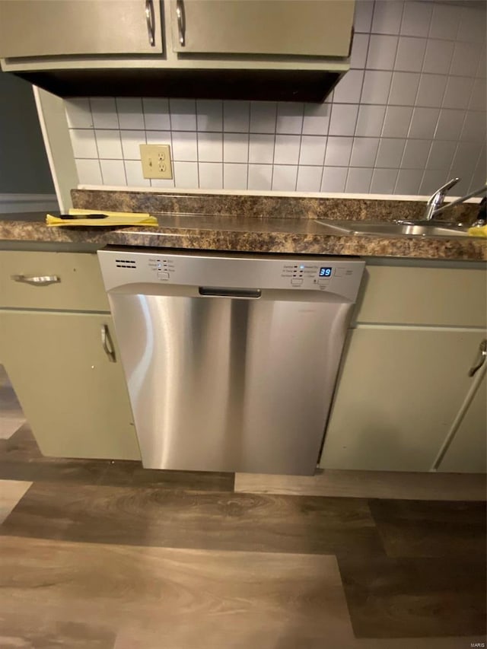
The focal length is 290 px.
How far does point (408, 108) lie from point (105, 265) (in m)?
1.26

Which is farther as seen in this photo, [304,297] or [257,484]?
[257,484]

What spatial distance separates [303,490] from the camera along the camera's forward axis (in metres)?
1.09

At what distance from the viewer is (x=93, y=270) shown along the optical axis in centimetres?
76

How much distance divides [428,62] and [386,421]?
131 centimetres

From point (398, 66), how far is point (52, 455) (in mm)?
1971

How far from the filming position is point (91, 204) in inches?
46.9

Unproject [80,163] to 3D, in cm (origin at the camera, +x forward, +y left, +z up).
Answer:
(117, 67, 66)

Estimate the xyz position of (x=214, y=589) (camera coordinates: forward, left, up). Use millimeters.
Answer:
(804, 80, -747)

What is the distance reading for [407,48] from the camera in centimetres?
103

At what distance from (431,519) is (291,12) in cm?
163

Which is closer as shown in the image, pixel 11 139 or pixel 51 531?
pixel 51 531

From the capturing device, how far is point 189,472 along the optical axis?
1.14 metres

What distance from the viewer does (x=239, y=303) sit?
746 millimetres

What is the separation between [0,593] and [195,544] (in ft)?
1.75

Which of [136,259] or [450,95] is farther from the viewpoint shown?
[450,95]

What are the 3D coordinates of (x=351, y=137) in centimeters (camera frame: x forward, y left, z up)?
(113, -43, 74)

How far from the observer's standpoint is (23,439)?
1258 mm

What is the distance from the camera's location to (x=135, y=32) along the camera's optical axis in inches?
30.4

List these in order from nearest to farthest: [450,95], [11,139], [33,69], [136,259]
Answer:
[136,259] < [33,69] < [450,95] < [11,139]

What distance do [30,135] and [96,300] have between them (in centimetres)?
262

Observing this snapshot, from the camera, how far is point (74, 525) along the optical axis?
0.95m

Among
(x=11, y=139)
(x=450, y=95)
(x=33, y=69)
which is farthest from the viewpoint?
(x=11, y=139)
